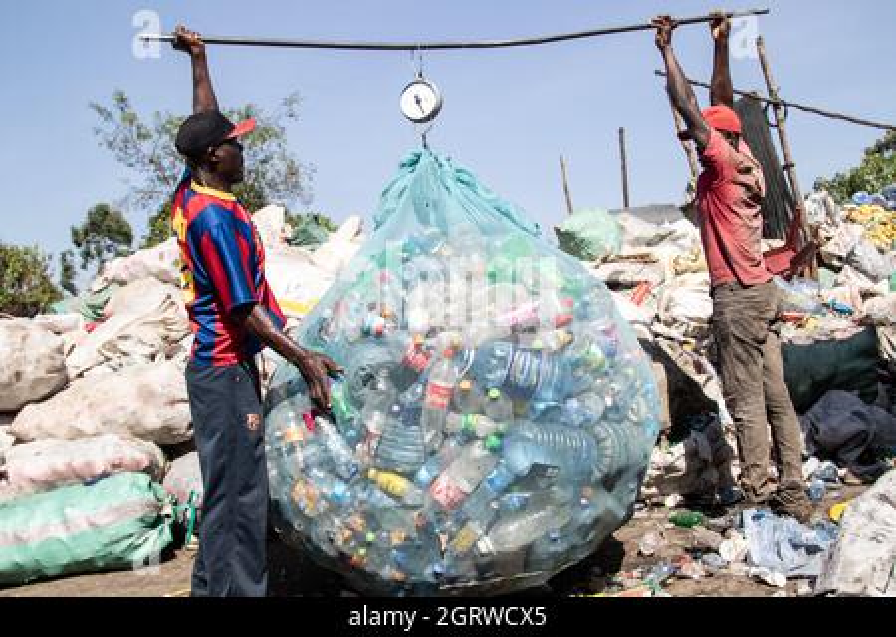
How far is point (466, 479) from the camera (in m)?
2.73
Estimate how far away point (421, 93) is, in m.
3.63
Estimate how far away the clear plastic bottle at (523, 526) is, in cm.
274.8
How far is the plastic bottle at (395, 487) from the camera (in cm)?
273.0
